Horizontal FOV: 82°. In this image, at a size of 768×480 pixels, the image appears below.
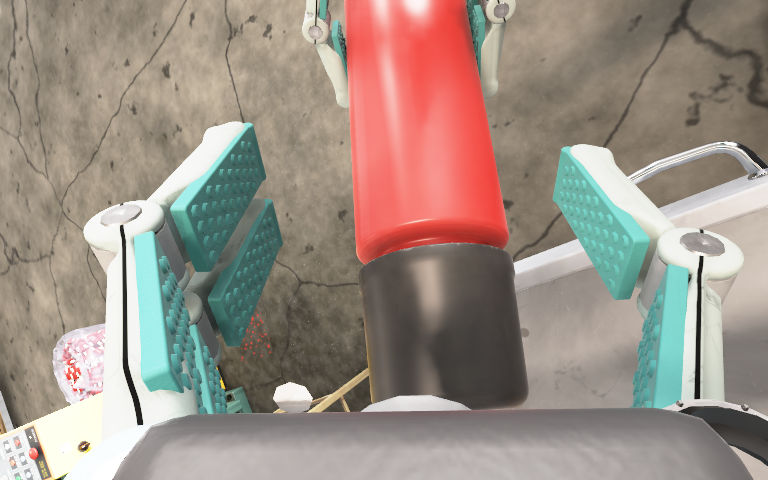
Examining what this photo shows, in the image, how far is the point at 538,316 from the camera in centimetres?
53.3

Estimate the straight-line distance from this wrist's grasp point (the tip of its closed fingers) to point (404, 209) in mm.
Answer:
61

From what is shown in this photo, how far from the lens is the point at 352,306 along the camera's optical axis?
1613 mm

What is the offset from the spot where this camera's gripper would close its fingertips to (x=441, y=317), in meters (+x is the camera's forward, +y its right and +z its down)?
(0.043, 0.015, 0.043)

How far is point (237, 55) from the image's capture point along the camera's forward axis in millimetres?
1717

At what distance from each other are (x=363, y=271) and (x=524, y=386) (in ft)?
0.274

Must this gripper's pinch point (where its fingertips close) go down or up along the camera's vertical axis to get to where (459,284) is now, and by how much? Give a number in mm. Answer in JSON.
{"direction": "down", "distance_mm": 30}

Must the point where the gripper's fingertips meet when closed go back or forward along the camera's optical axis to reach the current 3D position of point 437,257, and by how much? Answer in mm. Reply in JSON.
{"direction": "forward", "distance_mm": 50}

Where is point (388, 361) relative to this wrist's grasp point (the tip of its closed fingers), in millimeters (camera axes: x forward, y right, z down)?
(48, -6, 62)

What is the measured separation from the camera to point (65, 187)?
8.276ft

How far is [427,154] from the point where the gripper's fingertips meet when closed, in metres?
0.073

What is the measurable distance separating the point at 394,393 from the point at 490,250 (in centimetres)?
7.1

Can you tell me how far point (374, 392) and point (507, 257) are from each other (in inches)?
3.24

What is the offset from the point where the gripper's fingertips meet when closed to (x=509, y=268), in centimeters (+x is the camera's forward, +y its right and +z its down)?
(6.4, 4.8, 2.5)

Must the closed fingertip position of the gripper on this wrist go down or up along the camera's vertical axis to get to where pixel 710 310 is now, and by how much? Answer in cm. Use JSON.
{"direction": "down", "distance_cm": 2.5}

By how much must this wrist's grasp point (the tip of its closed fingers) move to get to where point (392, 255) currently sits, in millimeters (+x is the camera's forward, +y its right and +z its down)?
(57, -4, 19)

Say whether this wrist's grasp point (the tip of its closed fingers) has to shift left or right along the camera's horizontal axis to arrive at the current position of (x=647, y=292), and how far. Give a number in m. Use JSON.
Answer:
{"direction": "right", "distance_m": 0.050}

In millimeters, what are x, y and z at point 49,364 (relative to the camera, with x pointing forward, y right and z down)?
(2967, -2236, 832)

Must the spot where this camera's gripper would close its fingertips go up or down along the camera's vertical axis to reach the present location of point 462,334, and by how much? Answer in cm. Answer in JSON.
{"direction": "down", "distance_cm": 4.9}

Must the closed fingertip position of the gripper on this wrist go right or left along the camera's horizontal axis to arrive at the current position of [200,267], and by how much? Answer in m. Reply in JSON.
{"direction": "left", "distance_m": 0.050}
